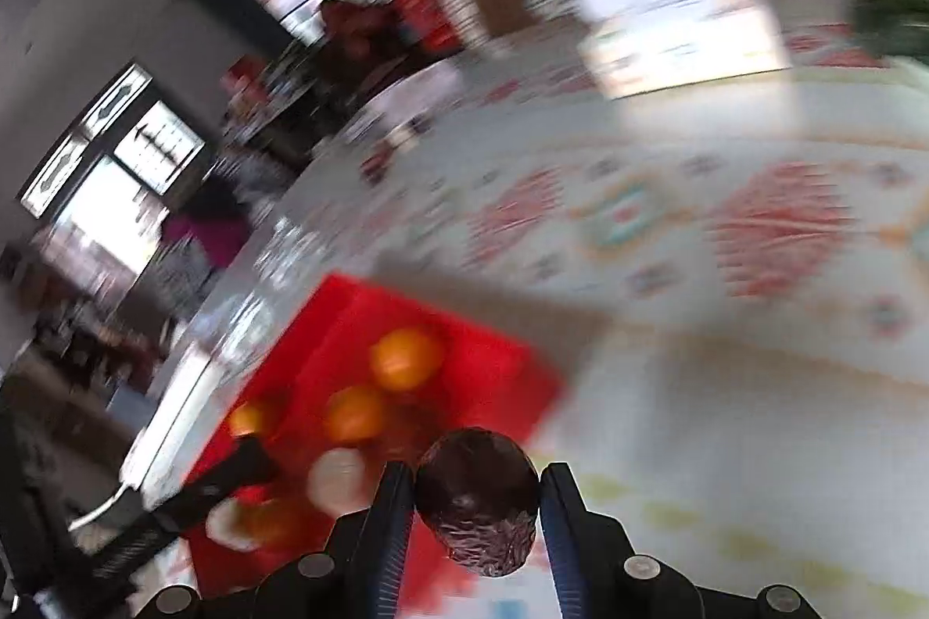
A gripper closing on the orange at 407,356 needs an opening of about 4 cm.
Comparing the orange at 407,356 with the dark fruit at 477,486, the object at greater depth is the orange.
